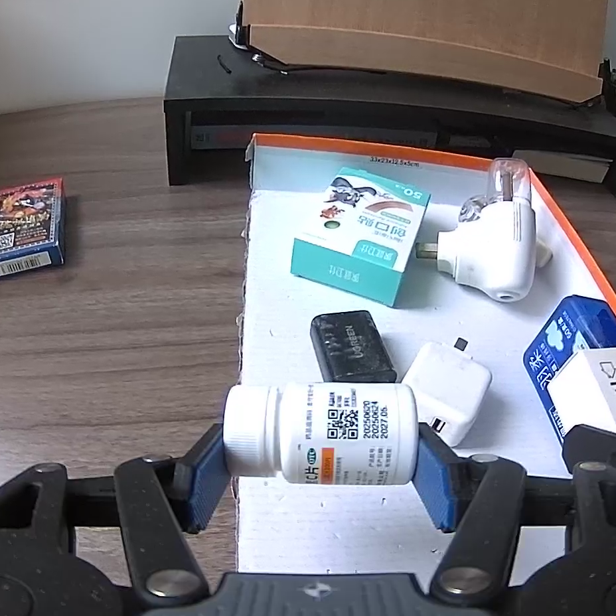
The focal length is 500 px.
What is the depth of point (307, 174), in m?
0.370
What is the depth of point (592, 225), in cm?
42.7
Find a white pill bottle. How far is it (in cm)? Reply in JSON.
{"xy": [320, 431], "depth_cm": 13.3}
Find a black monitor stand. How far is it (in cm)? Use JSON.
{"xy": [389, 115], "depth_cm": 37.2}
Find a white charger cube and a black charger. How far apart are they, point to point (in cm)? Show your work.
White charger cube: at (446, 393), depth ≈ 22.9 cm
Black charger: at (353, 345), depth ≈ 25.3 cm
Difference across the image ≈ 4.9 cm
Depth difference = 25.3 − 22.9 = 2.4 cm
Total distance = √(difference across the image² + depth difference²) = √(4.9² + 2.4²) = 5.5 cm
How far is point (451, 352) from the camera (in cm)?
24.8
